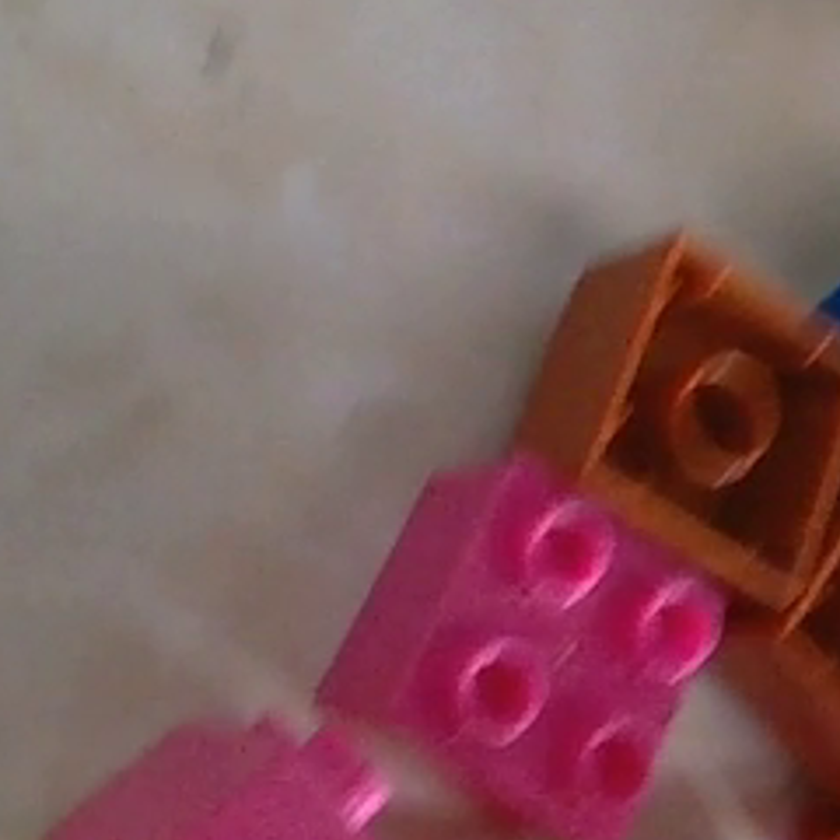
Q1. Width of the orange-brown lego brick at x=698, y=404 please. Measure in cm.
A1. 3.7 cm.

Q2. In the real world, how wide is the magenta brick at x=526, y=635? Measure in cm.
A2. 3.5 cm.

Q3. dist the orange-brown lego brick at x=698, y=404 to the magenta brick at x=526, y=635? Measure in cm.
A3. 3.6 cm.

